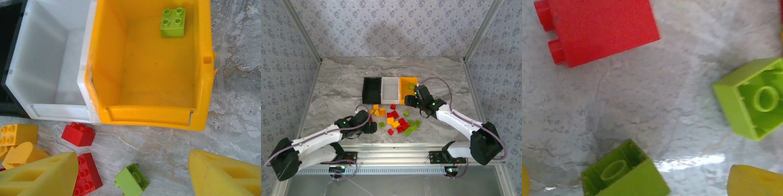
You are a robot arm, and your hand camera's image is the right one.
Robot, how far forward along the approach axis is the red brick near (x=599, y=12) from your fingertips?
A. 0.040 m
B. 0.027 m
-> B. 0.027 m
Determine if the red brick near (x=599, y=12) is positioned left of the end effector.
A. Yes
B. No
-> A. Yes
